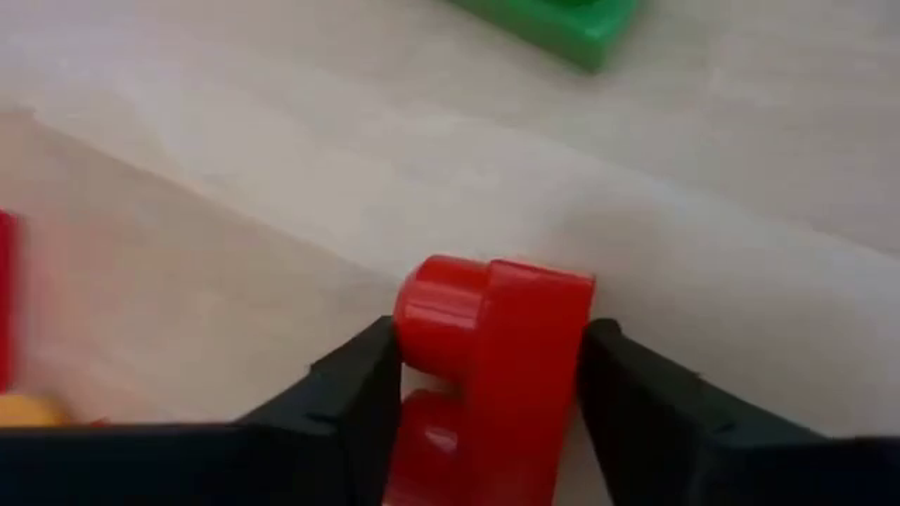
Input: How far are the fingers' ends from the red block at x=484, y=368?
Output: I estimate 28 mm.
